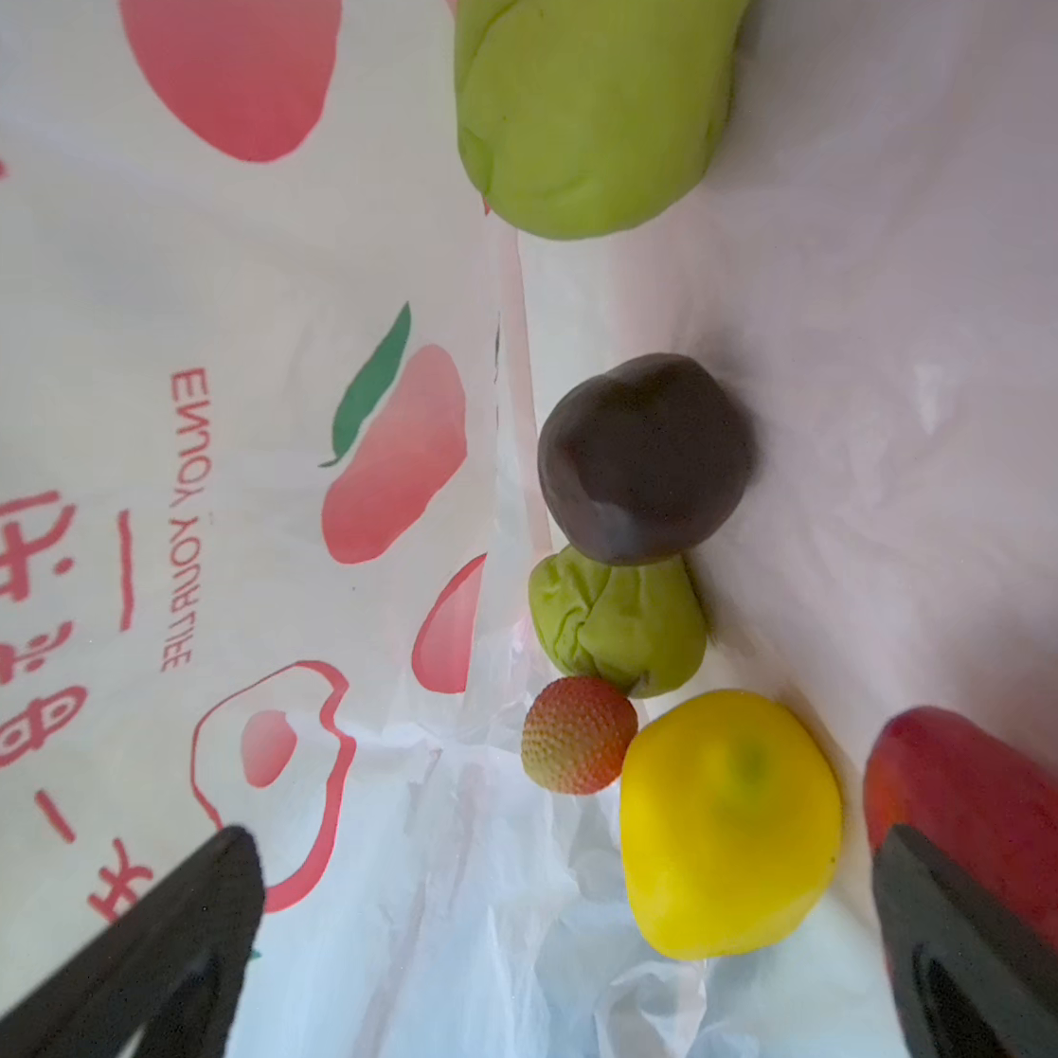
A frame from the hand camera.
If a function returns true when its first argument is farther from the camera, does `check(the small green fruit seen at (616,636), the green pear)` return true?
Yes.
If a scanner read this picture from top to bottom, which of the small green fruit seen at (616,636) or the yellow lemon would get scanned first?
The small green fruit.
Treating the picture as a map oriented with north at the top, which is further south: the green pear or the strawberry seen at (579,734)?
The strawberry.
